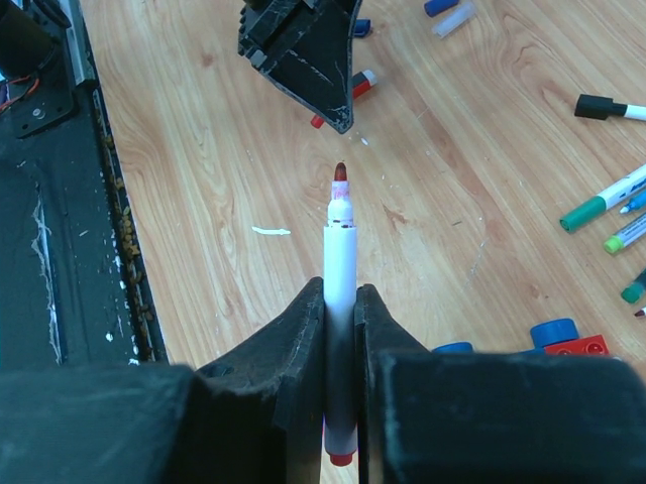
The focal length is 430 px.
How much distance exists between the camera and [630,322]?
0.844 ft

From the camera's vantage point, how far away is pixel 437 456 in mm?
29

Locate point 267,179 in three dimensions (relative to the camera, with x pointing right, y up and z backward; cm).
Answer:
(-4.6, 5.3, -37.2)

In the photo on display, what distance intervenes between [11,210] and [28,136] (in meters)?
0.084

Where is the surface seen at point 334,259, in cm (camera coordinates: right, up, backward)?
(0.3, -0.5, -11.4)

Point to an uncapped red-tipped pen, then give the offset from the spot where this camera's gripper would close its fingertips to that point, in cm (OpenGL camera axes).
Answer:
(339,242), offset (-0.2, 1.7, 3.6)

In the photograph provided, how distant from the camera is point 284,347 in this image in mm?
89

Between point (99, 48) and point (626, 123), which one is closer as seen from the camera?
point (626, 123)

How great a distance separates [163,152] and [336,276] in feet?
1.148

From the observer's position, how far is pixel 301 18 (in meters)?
0.258

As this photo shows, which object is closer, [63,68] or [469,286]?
[469,286]

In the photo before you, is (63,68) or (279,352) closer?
(279,352)

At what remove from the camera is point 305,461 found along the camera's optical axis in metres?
0.089

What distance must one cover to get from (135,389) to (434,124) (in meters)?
0.346

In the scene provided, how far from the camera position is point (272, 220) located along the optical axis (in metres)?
0.357

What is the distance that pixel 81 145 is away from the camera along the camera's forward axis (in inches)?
17.52

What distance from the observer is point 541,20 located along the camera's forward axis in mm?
352

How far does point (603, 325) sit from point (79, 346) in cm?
39.0
